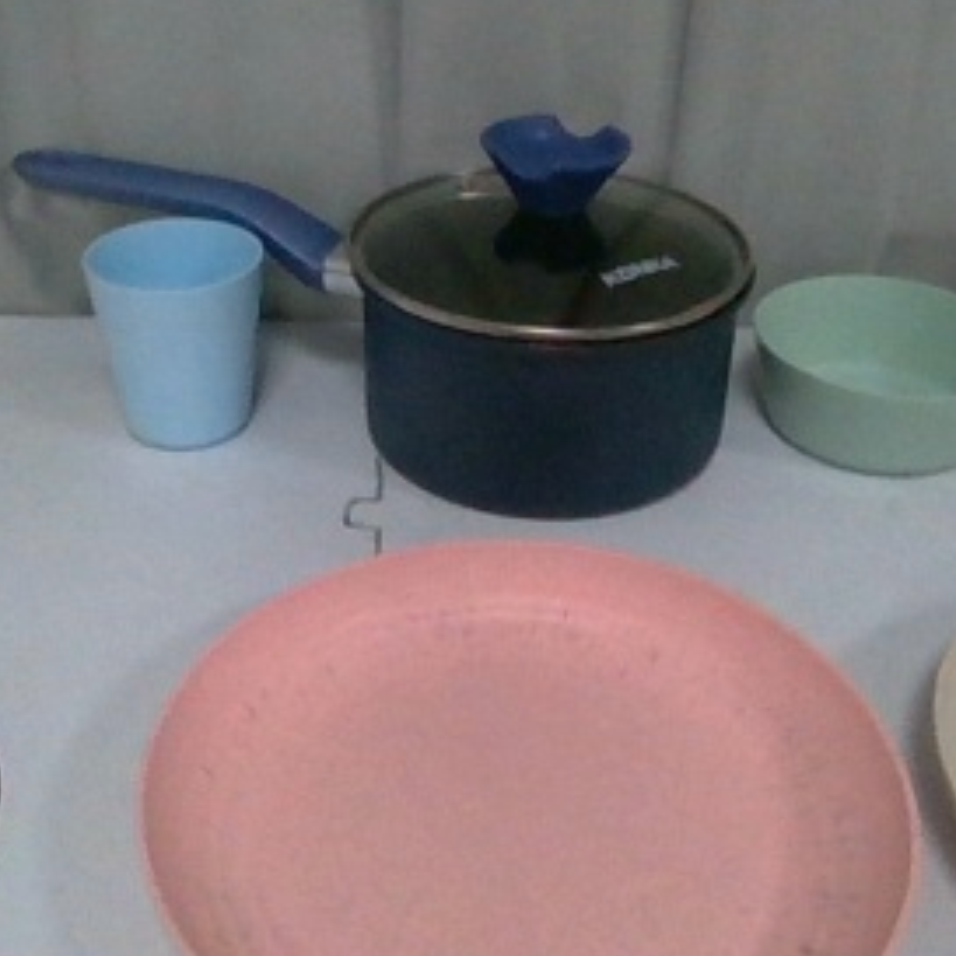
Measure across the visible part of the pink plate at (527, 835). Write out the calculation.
Actual size ≈ 22.1 cm
Opposite edges: (145, 838), (915, 838)
Apparent size = 915 − 145 = 770 px
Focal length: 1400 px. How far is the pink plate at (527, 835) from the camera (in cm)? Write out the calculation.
Depth = focal length × actual size / apparent size = 1400 × 22.1 / 770 = 40.2 cm
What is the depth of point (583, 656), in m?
0.500
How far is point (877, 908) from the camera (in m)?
0.386
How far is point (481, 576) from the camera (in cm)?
51.6
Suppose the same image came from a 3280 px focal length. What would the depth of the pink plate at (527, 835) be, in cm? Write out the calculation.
Depth = focal length × actual size / apparent size = 3280 × 22.1 / 770 = 94.1 cm
